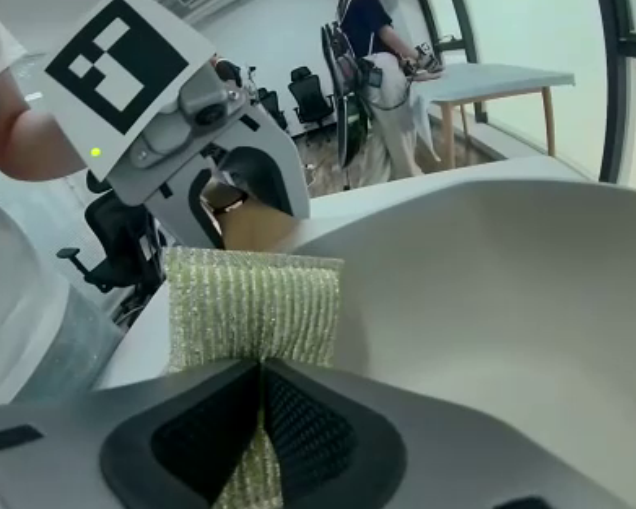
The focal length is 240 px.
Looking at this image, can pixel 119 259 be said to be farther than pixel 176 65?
Yes

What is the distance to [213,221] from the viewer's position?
161 mm

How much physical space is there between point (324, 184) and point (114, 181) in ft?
7.759

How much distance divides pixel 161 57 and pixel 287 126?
4372mm

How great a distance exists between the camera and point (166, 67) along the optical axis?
0.082 meters

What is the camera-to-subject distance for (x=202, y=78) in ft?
0.318

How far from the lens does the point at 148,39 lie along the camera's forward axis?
0.070m

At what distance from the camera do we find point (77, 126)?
0.221 ft

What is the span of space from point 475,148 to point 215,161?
8.342ft

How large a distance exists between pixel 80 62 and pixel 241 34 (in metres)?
4.799

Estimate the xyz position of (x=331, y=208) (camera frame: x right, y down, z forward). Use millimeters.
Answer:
(20, -66, 357)

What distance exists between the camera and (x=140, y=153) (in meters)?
0.110

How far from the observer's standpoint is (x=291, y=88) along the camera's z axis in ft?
11.377

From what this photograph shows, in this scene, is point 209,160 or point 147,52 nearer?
point 147,52

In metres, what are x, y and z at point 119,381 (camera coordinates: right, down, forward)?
(-0.206, 0.144, 0.195)

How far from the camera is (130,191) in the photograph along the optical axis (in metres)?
0.119

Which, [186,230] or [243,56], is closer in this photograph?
[186,230]

